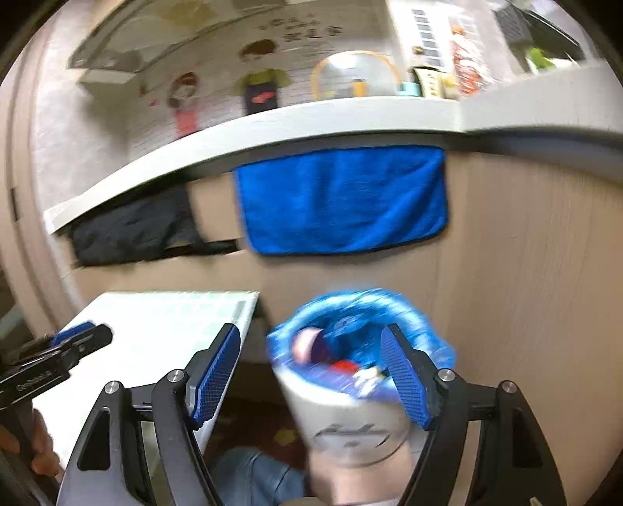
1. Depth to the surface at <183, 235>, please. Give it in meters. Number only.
0.431
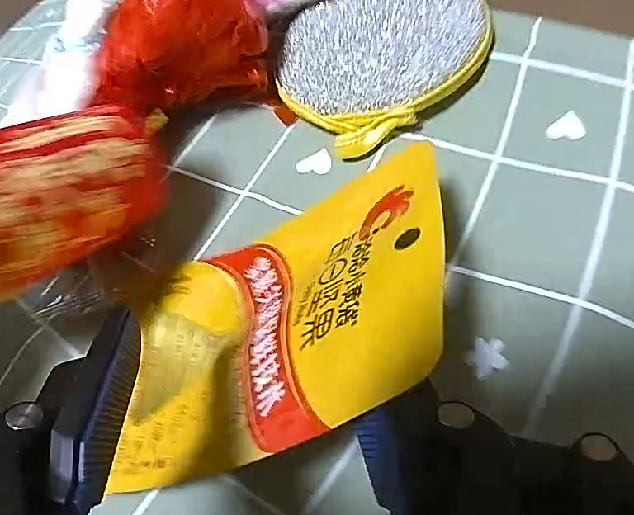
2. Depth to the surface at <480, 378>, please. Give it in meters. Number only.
0.148
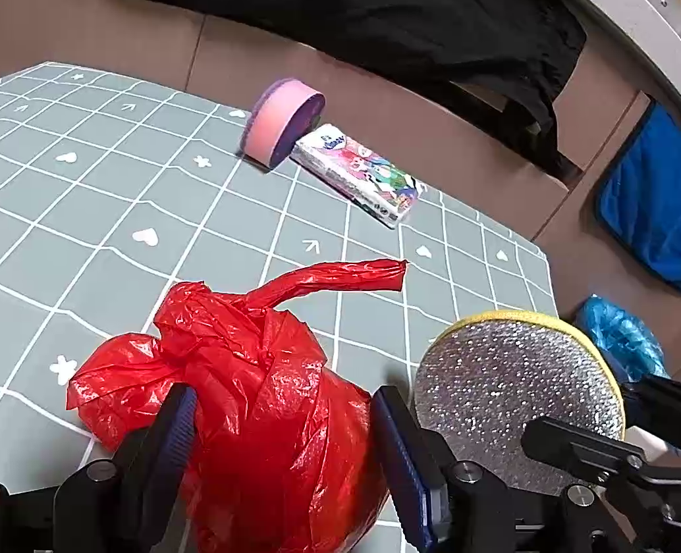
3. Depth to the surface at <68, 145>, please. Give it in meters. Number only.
0.243
